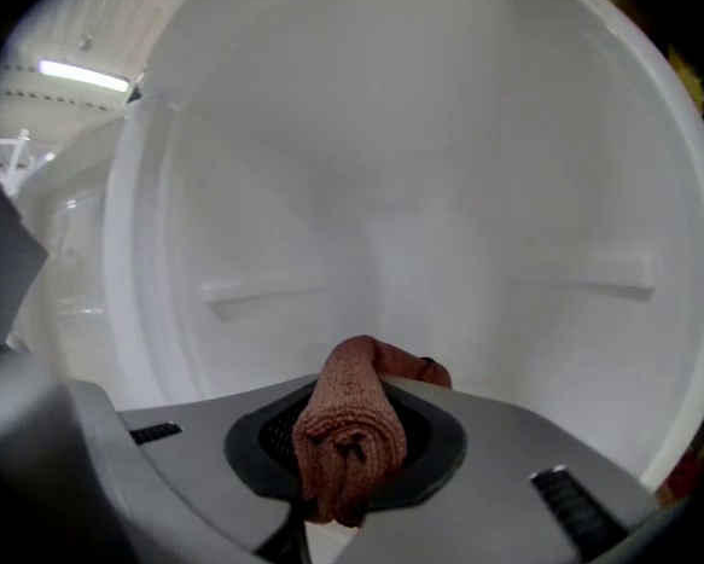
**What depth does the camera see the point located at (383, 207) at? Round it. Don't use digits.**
Nineteen centimetres

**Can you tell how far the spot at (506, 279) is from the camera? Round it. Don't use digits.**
Fifteen centimetres

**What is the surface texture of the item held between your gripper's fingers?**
Nubby, like terry cloth

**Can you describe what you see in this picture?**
My grey gripper is holding a rolled reddish-brown cloth in front of an empty white interior with a ledge on each side, and a ceiling light shows at the upper left.

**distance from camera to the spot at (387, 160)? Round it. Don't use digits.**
Eighteen centimetres

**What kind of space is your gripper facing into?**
An empty, glossy white interior

